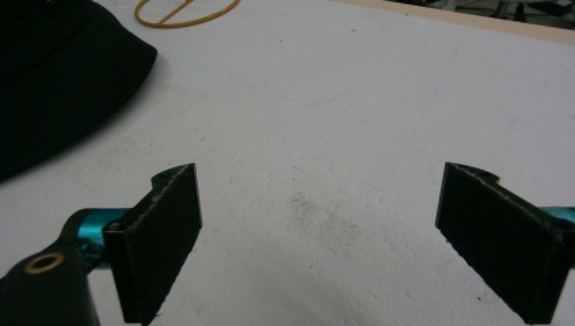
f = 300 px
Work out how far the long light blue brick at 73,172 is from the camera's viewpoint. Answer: The camera can't see the long light blue brick from here.
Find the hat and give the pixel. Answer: 54,75
